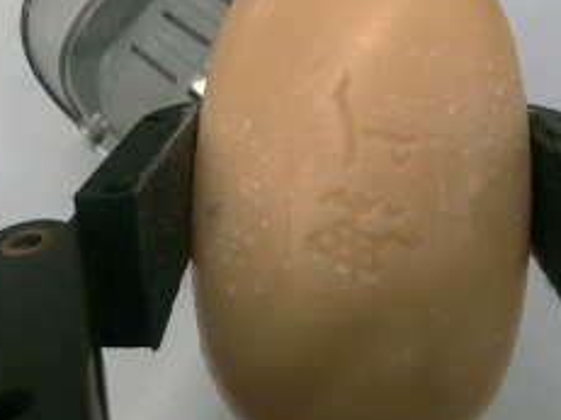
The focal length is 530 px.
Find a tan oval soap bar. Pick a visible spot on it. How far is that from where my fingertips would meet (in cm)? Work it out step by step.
Where the fingertips would meet: pixel (346, 130), depth ≈ 10.8 cm
Tan oval soap bar: pixel (363, 161), depth ≈ 7.5 cm
Forward = object depth - fingertip depth = 7.5 - 10.8 = -3.3 cm
Right of the fingertips ≈ 0.1 cm
Down from the fingertips ≈ 0.6 cm
Total distance = √(forward² + right² + down²) = √((-3.3)² + 0.1² + 0.6²) = 3.4 cm
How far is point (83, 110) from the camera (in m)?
0.159
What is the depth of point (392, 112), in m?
0.077
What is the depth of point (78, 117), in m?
0.157
